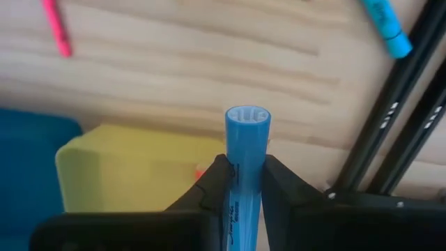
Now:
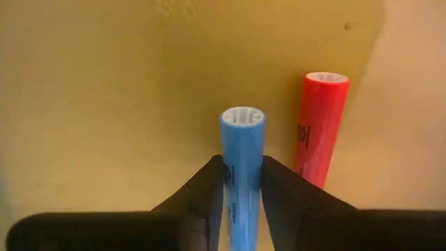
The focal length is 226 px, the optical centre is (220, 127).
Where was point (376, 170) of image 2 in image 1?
hidden
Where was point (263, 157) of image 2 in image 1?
on the gripper
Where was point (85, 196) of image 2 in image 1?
[123, 197]
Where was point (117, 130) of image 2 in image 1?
[136, 177]
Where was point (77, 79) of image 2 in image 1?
[125, 162]
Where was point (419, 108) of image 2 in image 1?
hidden
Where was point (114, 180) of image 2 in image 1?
[134, 192]
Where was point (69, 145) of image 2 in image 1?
[120, 180]
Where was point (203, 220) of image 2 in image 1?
on the gripper
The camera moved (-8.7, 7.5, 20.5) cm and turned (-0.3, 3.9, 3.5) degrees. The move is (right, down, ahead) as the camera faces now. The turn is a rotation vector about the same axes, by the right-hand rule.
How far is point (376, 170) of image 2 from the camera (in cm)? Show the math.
In image 1: hidden, so can't triangulate
Depth: about 13.7 cm
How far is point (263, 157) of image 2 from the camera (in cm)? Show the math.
In image 1: it moves with the camera, so can't triangulate
Depth: about 10.1 cm
